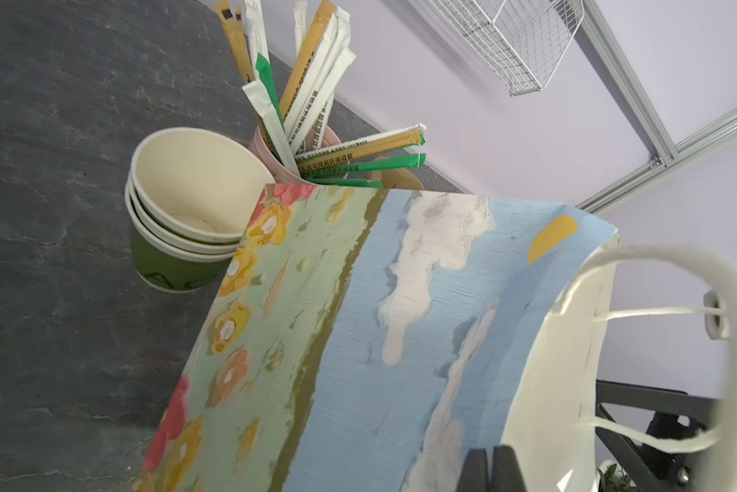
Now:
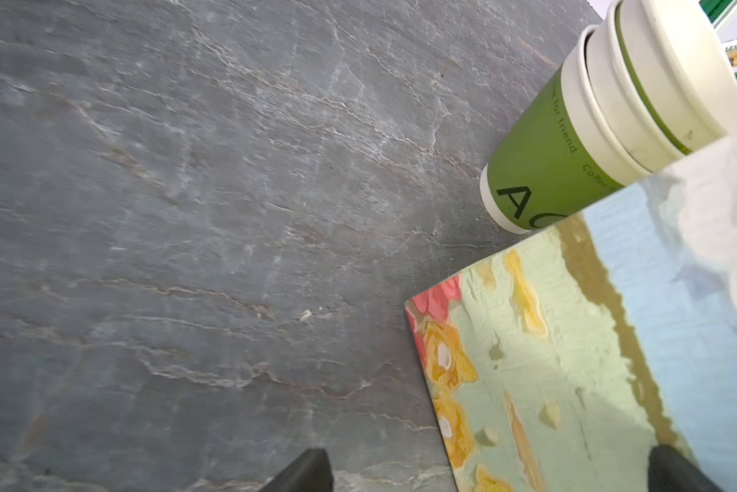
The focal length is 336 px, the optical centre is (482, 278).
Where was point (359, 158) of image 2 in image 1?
out of view
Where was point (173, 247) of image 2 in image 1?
out of view
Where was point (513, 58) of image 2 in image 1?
hidden
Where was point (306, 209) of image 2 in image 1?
out of view
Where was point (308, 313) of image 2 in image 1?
out of view
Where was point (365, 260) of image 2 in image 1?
out of view
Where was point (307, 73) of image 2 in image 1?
out of view
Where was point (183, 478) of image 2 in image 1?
out of view
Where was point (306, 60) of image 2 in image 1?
out of view
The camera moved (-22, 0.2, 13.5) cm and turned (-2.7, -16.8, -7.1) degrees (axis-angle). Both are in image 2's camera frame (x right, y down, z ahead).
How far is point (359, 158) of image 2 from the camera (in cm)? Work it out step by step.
Match in image 1: out of view, so can't triangulate
Depth by eye ≈ 20.5 cm
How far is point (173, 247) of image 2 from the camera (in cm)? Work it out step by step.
Match in image 1: out of view, so can't triangulate
Depth by eye ≈ 14.4 cm
